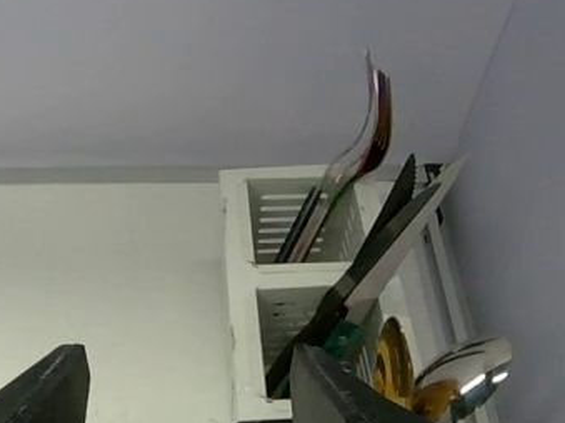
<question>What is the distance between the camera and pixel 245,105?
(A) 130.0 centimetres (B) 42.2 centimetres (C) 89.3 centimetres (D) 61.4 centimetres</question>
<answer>D</answer>
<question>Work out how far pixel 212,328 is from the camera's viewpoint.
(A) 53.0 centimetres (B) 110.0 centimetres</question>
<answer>A</answer>
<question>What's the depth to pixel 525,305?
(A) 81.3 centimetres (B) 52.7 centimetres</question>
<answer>B</answer>
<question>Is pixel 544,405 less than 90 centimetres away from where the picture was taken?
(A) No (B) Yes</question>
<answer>B</answer>
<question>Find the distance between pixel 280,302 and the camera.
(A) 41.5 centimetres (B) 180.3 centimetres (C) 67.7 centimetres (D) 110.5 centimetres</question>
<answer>A</answer>
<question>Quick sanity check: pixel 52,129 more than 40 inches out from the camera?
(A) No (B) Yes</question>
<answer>A</answer>
